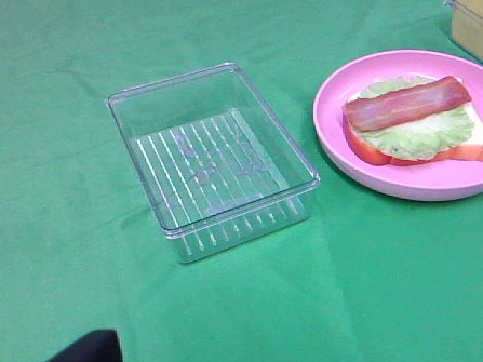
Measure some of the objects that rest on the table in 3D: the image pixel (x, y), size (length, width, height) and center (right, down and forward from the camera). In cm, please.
- clear plastic tray: [217, 169]; [19.2, 13.2, 5.1]; [-2.6, -2.3, 49.7] cm

